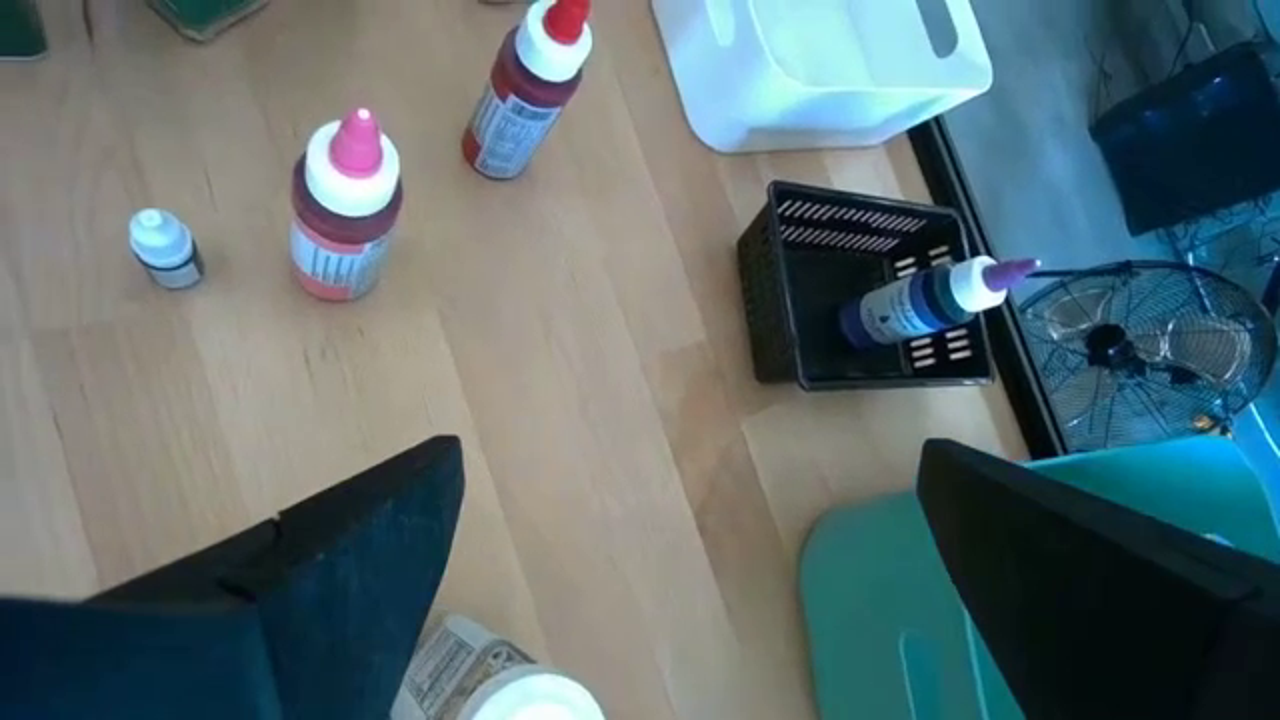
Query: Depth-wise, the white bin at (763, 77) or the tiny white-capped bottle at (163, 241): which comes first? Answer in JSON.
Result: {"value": "tiny white-capped bottle"}
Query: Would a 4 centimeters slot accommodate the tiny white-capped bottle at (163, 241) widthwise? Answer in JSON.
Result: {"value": true}
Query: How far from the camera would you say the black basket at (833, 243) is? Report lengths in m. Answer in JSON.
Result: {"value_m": 0.411}
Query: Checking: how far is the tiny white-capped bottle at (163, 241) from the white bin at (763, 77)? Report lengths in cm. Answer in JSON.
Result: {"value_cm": 27.4}
